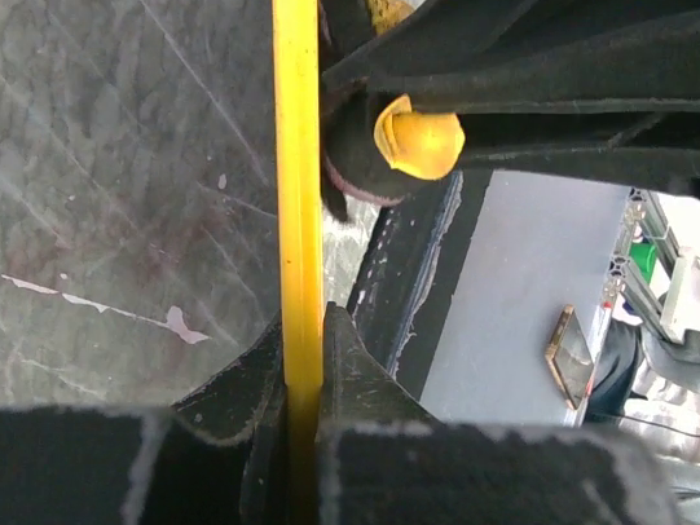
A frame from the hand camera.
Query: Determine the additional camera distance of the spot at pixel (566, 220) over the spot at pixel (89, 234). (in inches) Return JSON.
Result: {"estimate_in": 15.8}
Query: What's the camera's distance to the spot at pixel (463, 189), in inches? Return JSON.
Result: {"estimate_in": 19.1}
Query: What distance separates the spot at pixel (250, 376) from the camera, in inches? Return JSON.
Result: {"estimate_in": 3.7}
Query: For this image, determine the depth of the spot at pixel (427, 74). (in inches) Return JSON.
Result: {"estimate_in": 4.7}
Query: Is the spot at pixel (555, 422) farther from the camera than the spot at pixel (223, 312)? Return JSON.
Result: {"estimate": true}
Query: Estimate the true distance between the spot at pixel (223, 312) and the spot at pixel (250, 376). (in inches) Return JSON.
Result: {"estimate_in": 9.5}
